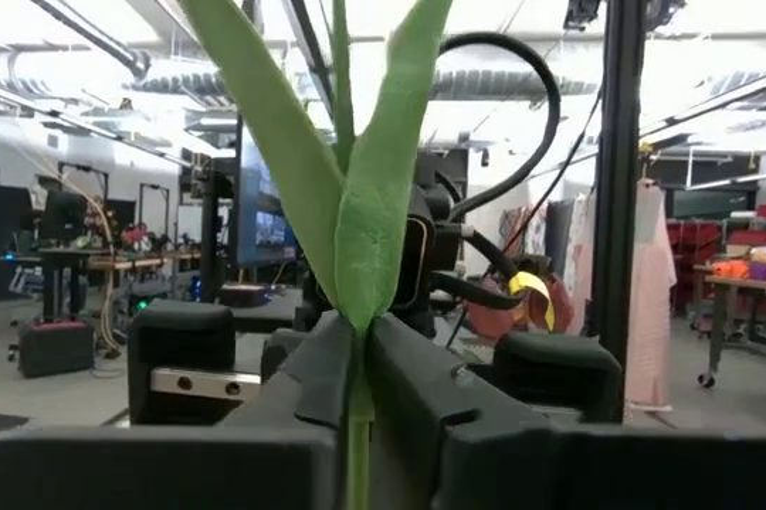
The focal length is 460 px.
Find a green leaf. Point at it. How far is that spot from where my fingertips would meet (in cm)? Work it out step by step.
Where the fingertips would meet: pixel (361, 339), depth ≈ 11.0 cm
Green leaf: pixel (297, 155), depth ≈ 10.1 cm
Forward = object depth − fingertip depth = 10.1 − 11.0 = -0.9 cm
Right of the fingertips ≈ -1.5 cm
Down from the fingertips ≈ -4.2 cm
Total distance = √(forward² + right² + down²) = √((-0.9)² + (-1.5)² + (-4.2)²) = 4.5 cm
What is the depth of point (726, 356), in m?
4.78
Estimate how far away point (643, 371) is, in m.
3.42
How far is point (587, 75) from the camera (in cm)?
405.5
